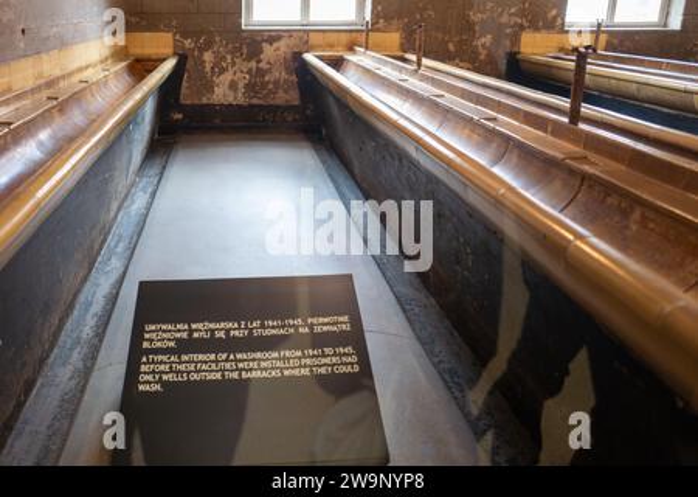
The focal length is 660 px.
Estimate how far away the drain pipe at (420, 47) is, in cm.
478.5
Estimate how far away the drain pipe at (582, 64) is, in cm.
248.2
